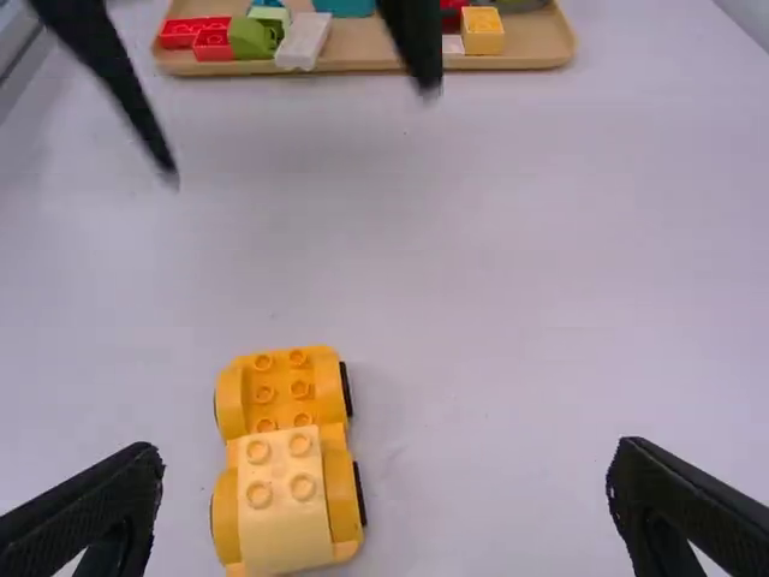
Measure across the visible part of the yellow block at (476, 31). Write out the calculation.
True size ≈ 3.6 cm
Opposite edges: (462, 31), (504, 31)
Size in the image = 504 - 462 = 42 px
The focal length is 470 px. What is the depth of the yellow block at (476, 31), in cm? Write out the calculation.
Distance = focal length * true size / size in the image = 470 * 3.6 / 42 = 40.3 cm
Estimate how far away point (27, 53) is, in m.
0.409
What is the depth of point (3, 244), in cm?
29.6
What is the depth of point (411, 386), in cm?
23.9
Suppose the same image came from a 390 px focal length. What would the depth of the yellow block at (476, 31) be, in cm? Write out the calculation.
Distance = focal length * true size / size in the image = 390 * 3.6 / 42 = 33.4 cm
